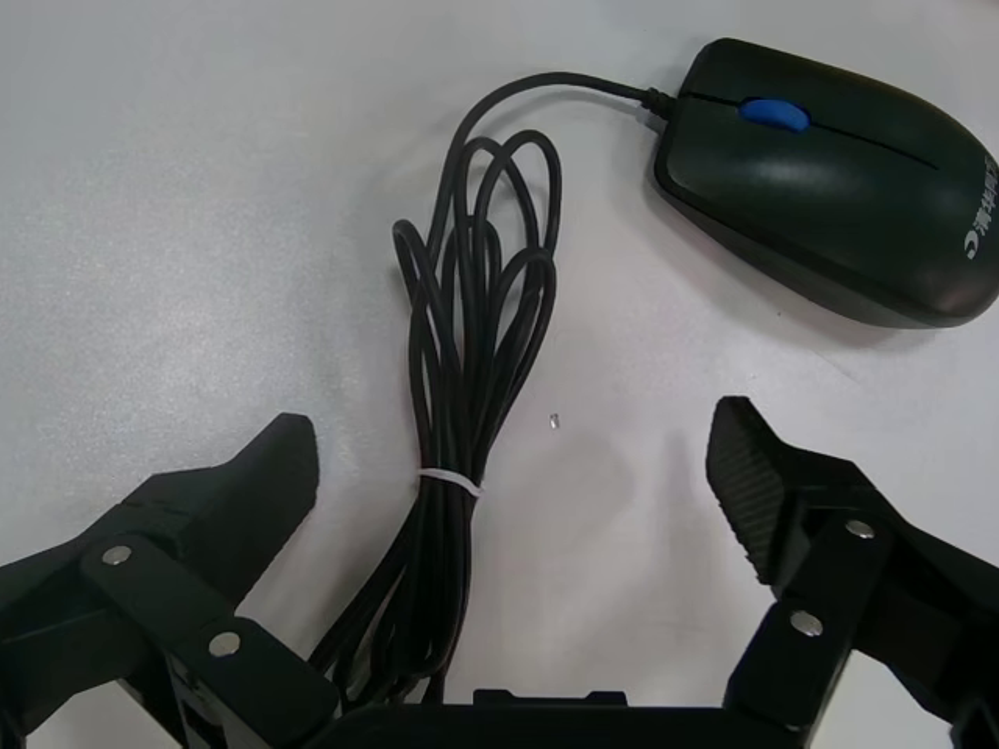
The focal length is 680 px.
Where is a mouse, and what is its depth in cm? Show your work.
Location: (842, 178)
Edges: (777, 281), (883, 82)
Apparent size = sqrt((883 - 777)^2 + (281 - 82)^2) = 225 px
Real size ≈ 6.4 cm
Distance = focal length * real size / apparent size = 680 * 6.4 / 225 = 19.3 cm
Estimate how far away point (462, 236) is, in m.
0.173
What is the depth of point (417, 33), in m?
0.192
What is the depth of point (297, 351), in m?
0.174
